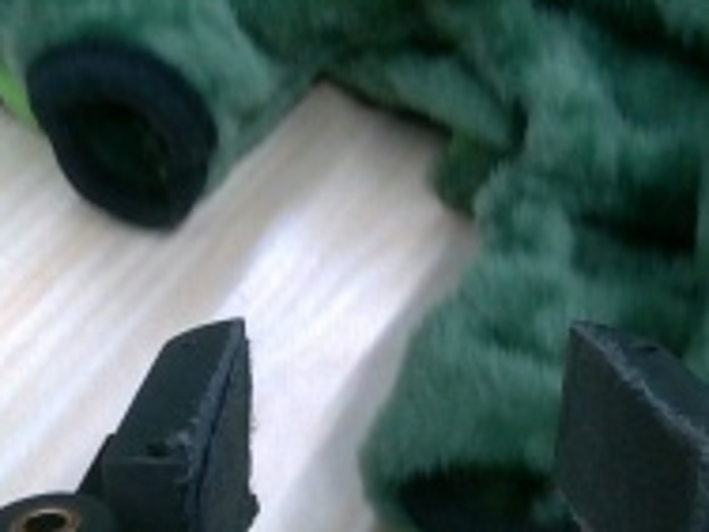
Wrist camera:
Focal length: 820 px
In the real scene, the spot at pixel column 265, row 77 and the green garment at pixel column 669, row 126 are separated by 8 cm, point to point.
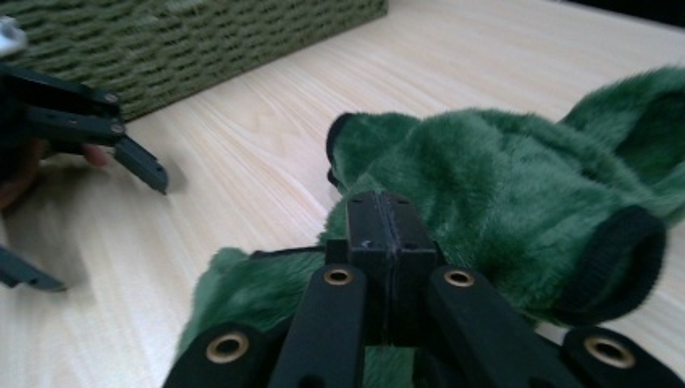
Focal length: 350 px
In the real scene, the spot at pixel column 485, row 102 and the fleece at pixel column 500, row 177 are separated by 16 cm, point to point.
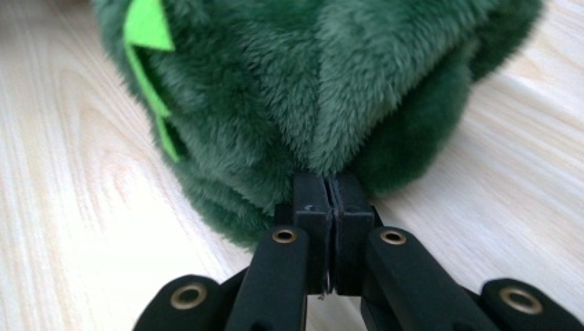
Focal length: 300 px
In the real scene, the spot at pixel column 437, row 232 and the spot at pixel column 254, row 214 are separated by 6 cm, point to point.
